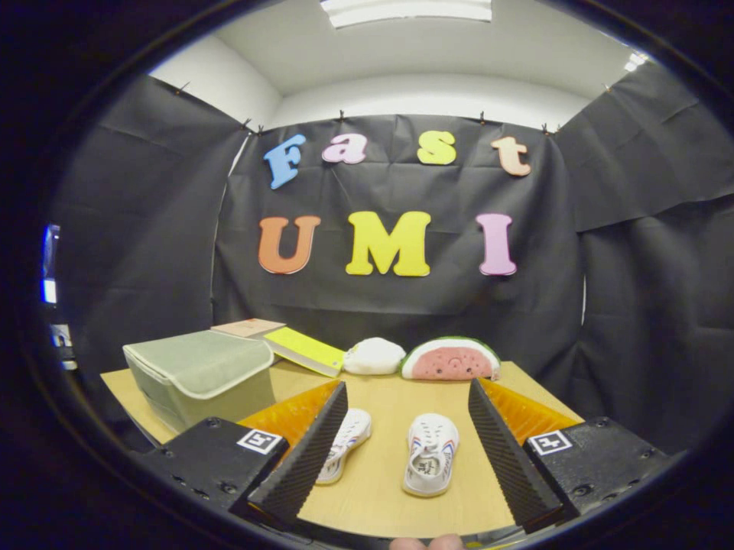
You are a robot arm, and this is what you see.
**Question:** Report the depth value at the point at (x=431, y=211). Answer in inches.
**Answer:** 37.9

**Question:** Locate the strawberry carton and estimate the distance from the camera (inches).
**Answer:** Not found.

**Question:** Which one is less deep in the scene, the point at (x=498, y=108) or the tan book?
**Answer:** tan book

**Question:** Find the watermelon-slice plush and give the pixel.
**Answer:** (x=451, y=360)

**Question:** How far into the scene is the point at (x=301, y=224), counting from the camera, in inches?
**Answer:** 42.6

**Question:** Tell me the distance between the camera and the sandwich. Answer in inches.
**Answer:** No sandwich in this image.

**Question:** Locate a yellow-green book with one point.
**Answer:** (x=306, y=350)

